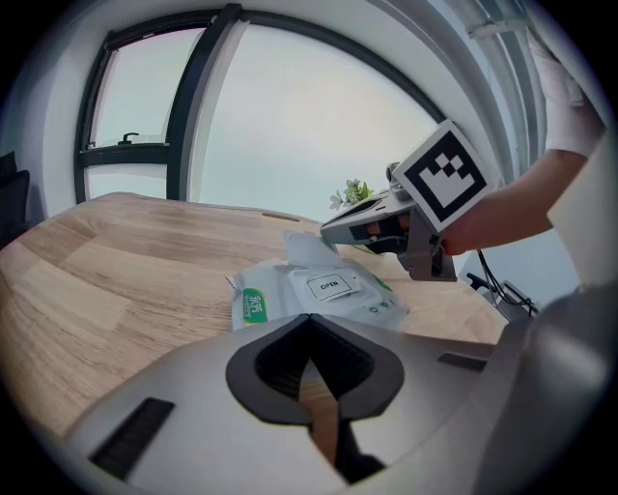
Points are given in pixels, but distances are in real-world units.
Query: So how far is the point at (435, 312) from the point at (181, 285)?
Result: 15.6 inches or so.
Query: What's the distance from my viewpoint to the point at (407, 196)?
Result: Its depth is about 4.6 inches.
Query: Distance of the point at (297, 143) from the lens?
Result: I'd estimate 26.2 inches.
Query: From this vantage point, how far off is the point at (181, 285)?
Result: Maybe 5.2 inches.
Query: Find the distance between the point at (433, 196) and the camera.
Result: The depth is 3.4 inches.
